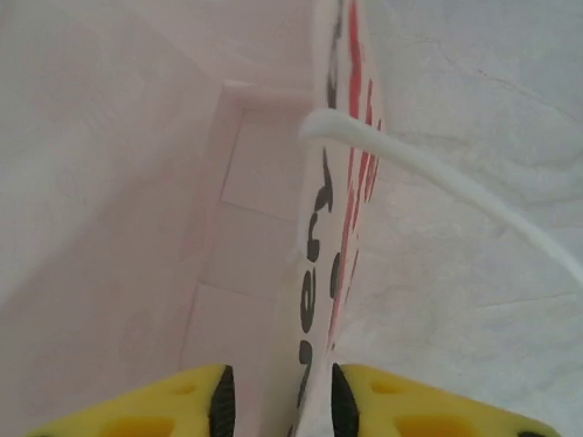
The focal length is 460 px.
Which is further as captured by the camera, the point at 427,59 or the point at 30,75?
the point at 427,59

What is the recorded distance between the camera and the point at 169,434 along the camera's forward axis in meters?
0.068

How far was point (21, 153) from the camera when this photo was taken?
172 mm

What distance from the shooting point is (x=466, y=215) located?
1.031 ft

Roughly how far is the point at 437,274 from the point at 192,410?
10.70 inches

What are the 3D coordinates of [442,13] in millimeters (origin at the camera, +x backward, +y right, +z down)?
(-325, 107, -146)

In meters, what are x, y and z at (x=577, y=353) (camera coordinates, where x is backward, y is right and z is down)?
(-0.295, 0.182, 0.086)

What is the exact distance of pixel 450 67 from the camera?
0.322m

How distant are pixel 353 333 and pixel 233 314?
9.1cm

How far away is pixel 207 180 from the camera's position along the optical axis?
1.179 ft

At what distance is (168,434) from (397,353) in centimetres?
27.4

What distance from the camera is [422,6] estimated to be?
1.078 feet

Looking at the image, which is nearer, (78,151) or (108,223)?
(78,151)

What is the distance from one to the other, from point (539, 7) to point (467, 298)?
0.666 ft

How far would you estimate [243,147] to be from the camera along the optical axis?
353mm

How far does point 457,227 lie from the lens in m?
0.315

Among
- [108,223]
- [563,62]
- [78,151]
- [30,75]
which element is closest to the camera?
[30,75]
